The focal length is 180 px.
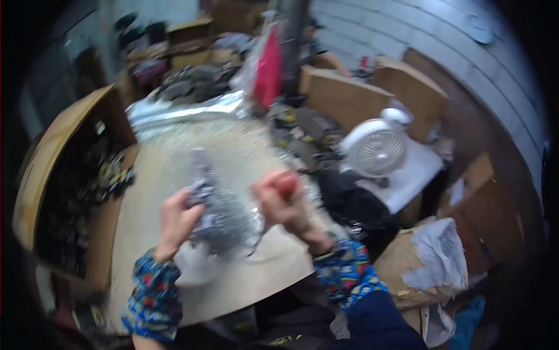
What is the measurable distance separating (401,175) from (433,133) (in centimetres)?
57.6

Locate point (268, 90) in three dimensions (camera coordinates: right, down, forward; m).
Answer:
(-0.048, -0.330, 0.606)

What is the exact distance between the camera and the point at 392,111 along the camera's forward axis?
45.0cm

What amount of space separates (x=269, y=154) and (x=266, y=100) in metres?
0.221

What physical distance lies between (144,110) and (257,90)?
66.2 cm

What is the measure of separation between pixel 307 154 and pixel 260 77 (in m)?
0.329

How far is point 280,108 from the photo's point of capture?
0.575 m

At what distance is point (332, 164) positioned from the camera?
1.844 feet

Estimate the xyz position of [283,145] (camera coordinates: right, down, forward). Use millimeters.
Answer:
(7, -127, 652)

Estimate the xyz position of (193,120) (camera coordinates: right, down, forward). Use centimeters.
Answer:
(-38.2, -25.3, 67.4)

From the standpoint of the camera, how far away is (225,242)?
424mm

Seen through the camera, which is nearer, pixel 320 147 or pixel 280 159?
pixel 320 147

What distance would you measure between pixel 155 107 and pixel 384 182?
1.139 metres

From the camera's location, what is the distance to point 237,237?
1.406 feet

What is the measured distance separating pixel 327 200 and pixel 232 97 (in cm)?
60.0

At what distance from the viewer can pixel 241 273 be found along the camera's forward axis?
0.395 metres

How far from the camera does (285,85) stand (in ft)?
1.934

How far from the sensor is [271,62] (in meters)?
0.537

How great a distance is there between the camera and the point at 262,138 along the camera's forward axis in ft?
2.259
